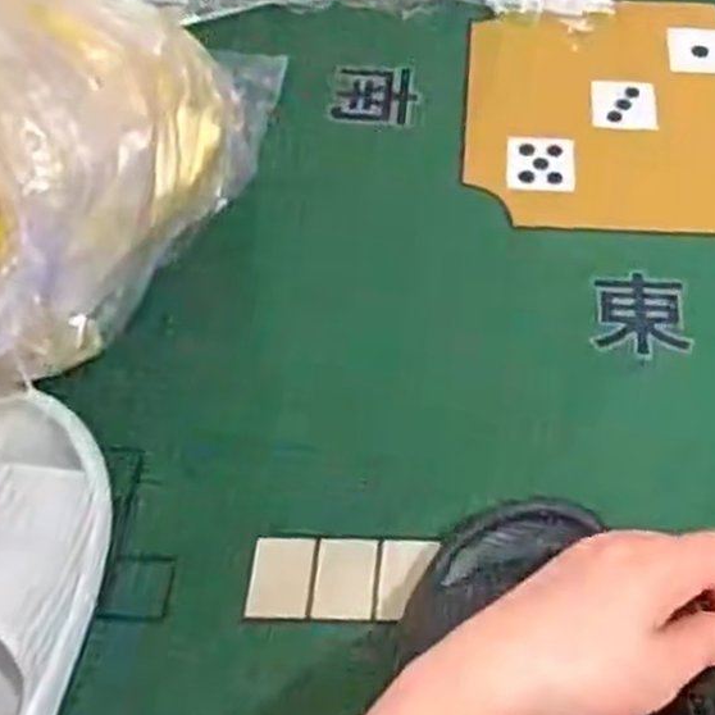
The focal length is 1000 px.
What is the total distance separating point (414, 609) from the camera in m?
0.495

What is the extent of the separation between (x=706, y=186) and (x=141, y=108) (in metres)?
0.359

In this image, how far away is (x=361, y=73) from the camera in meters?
0.694

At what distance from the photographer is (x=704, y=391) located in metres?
0.542

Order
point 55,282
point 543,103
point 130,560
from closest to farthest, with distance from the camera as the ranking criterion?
point 55,282 < point 130,560 < point 543,103

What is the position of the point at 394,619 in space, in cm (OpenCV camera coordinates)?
(2.1, 12.3, 49.7)

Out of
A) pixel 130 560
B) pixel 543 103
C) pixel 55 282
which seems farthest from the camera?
pixel 543 103

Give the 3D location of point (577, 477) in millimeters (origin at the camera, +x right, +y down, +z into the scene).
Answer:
(117, 63, 524)

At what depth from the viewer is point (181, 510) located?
54.1 cm

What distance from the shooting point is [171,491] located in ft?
1.789

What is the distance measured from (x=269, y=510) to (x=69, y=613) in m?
0.101

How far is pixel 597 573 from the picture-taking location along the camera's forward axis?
1.275 ft

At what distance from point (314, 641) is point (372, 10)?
0.442 m

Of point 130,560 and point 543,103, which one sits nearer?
point 130,560

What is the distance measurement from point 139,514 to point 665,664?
27.8 cm

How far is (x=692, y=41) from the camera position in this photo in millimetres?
681

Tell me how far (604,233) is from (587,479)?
0.169m

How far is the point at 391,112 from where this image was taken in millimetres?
678

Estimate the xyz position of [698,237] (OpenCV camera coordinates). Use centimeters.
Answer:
(21.7, -7.6, 60.5)

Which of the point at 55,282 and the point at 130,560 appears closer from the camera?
the point at 55,282

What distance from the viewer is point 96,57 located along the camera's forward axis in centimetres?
45.3

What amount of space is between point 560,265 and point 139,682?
312 millimetres
